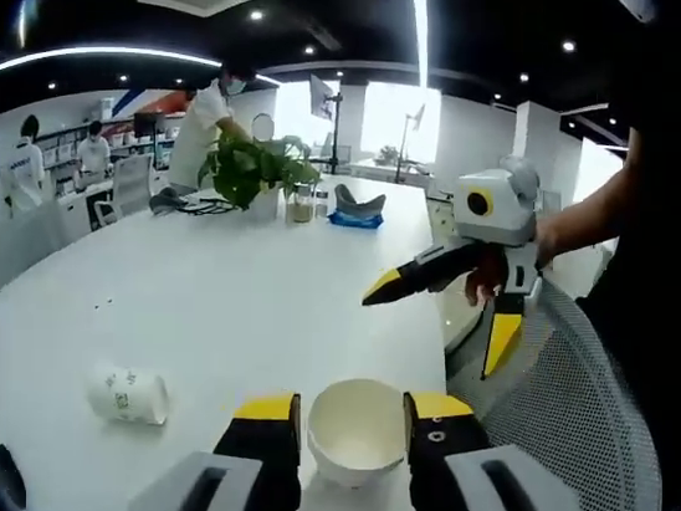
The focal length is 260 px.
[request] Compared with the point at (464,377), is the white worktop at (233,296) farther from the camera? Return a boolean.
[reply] True
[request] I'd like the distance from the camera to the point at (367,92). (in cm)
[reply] I'd estimate 501.1cm.
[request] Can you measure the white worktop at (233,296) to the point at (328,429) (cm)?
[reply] roughly 34.3cm
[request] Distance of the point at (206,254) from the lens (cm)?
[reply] 59.6cm, roughly.
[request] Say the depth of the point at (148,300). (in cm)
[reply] Estimated at 39.7cm.
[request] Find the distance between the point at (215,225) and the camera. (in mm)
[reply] Roughly 792mm from the viewpoint.
